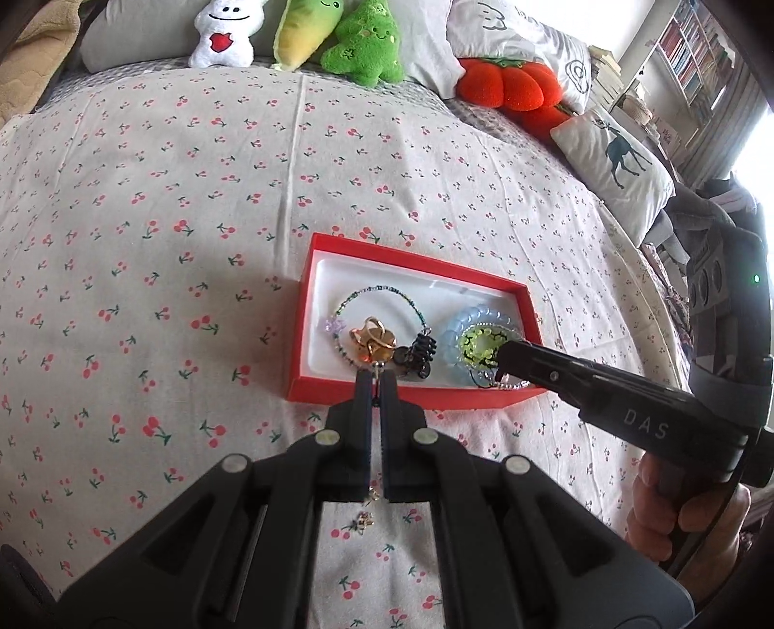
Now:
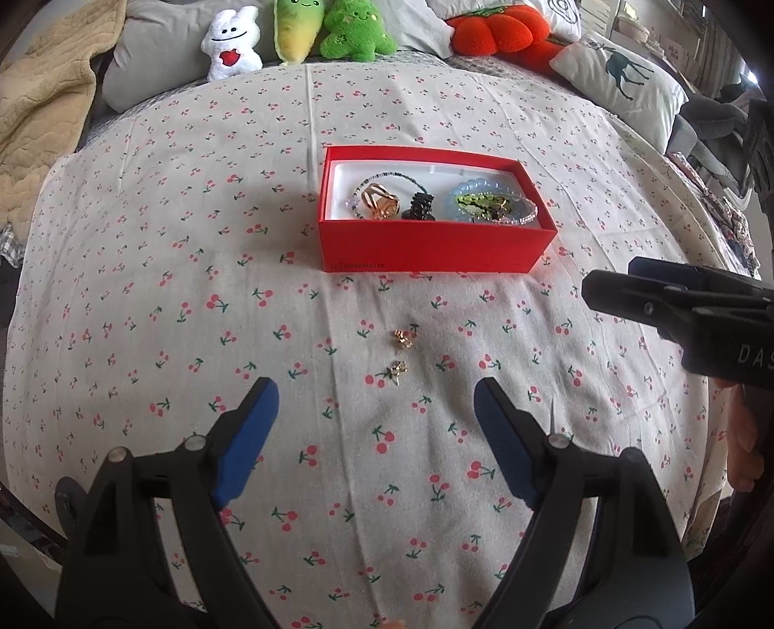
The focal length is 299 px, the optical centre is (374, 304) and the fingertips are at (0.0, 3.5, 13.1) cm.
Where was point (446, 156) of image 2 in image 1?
[452, 269]
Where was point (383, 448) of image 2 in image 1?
[350, 595]
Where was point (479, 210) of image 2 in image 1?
[481, 365]
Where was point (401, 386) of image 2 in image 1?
[366, 536]
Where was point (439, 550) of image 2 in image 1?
out of view
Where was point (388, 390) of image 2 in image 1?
[353, 541]
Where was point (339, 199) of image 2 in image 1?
[319, 318]
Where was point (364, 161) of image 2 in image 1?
[356, 260]
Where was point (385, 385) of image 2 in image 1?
[350, 537]
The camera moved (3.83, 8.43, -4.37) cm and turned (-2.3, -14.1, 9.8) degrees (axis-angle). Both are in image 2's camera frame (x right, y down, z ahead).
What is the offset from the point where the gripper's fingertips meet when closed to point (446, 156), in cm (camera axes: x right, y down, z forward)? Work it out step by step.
In image 1: (452, 269)
Lens distortion: too large to triangulate
Estimated depth ≈ 23.4 cm
Right of the camera ≈ 6.4 cm
Down from the camera ≈ -13.1 cm
Offset = (right, down, depth) − fingertips = (6.4, -13.1, 23.4) − (0.0, 3.5, 13.1) = (6.4, -16.6, 10.3) cm
Is that point where the fingertips would close? no
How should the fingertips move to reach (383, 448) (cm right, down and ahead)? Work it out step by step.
In image 1: (350, 595)
Lens distortion: too large to triangulate
Estimated depth ≈ 16.3 cm
Right of the camera ≈ 0.6 cm
Down from the camera ≈ 8.5 cm
Offset = (right, down, depth) − fingertips = (0.6, 8.5, 16.3) − (0.0, 3.5, 13.1) = (0.6, 5.0, 3.2) cm
Is that point where the fingertips would close? no
